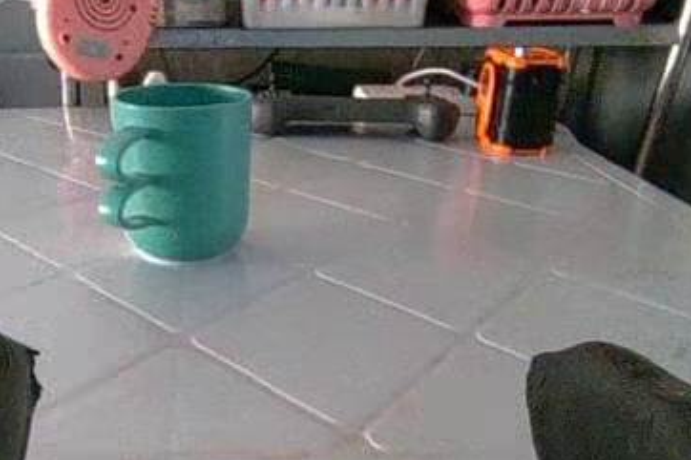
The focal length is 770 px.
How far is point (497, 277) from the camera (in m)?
0.441
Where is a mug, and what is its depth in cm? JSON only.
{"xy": [182, 168], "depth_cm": 42.4}
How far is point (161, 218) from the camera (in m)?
0.441
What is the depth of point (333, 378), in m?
0.338
